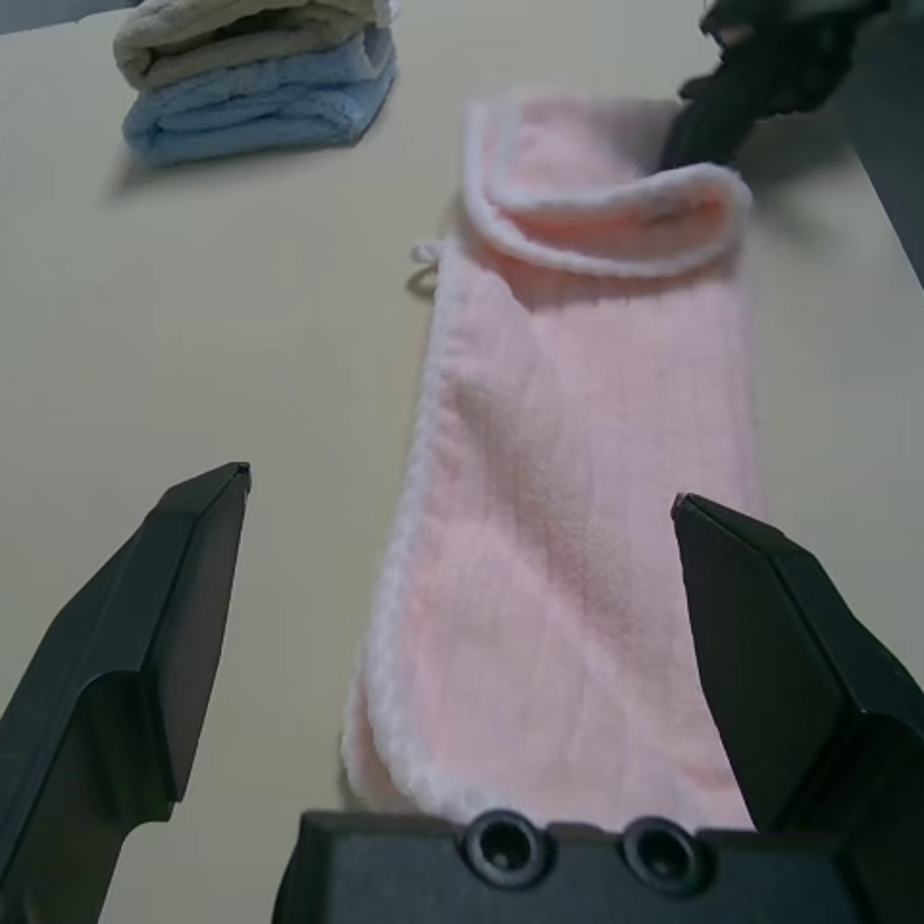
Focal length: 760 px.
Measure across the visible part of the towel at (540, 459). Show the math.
Actual size: about 10.7 cm
Opposite edges: (411, 456), (754, 466)
Size in the image = sqrt((754 - 411)^2 + (466 - 456)^2) = 343 px
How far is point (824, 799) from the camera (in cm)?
8.3
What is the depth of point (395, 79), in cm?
48.5
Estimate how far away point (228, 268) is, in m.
0.383
